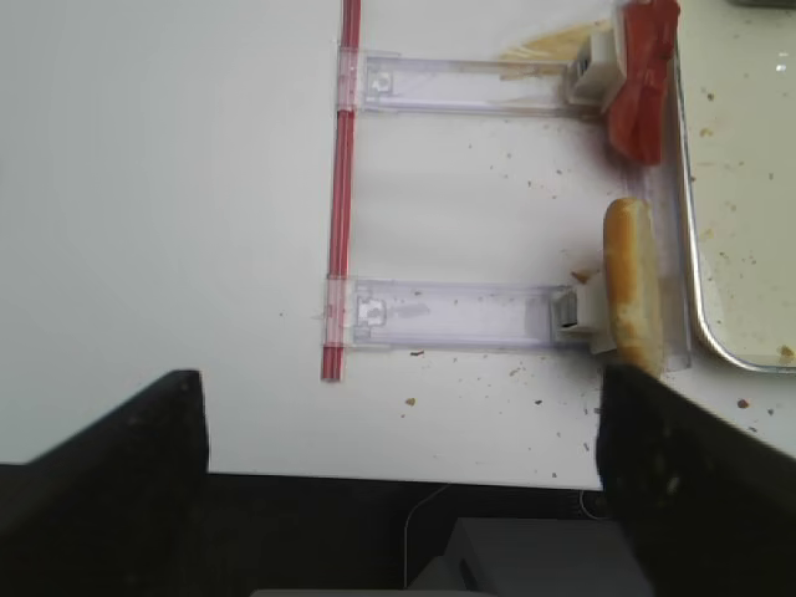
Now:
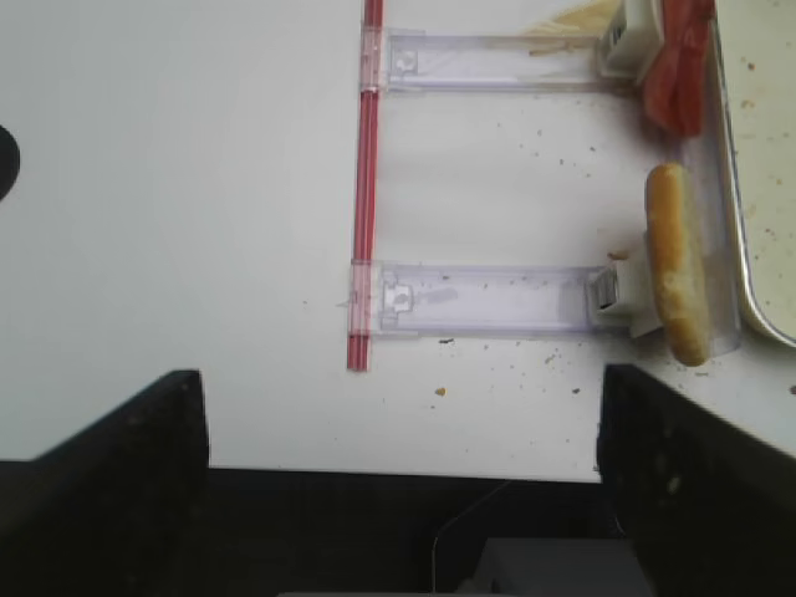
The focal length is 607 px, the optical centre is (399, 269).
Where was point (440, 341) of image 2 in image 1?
[411, 353]
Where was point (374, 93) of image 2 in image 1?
[351, 113]
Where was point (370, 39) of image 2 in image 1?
[346, 59]
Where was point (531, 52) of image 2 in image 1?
[502, 77]
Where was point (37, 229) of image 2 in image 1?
[18, 239]
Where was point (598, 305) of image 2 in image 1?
[561, 323]
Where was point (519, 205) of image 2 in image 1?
[488, 225]
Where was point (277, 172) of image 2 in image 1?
[256, 187]
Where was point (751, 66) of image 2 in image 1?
[711, 96]
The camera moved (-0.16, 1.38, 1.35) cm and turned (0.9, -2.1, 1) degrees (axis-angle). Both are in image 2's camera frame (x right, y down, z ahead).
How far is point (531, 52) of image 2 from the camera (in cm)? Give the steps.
Match in image 1: (502, 77)
Lens distortion: small
Without the rotation = (502, 77) rotated by (-0.9, 2.1, -1) degrees = (521, 84)
Disparity in y = 84 - 52 = 32 px
Pixels from centre = 84 - 269 = -185 px
Depth = (focal length * move down - pixels from centre * move ahead) / disparity = (607 * 1.38 - (-185) * 1.35) / 32 = (837.66 - (-249.75)) / 32 = 1087.41 / 32 = 34.0 cm
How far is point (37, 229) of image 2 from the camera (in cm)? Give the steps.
Match in image 1: (18, 239)
Lens distortion: small
Without the rotation = (18, 239) rotated by (-0.9, 2.1, -1) degrees = (48, 255)
Disparity in y = 255 - 229 = 26 px
Pixels from centre = 255 - 269 = -14 px
Depth = (focal length * move down - pixels from centre * move ahead) / disparity = (607 * 1.38 - (-14) * 1.35) / 26 = (837.66 - (-18.9)) / 26 = 856.56 / 26 = 32.9 cm
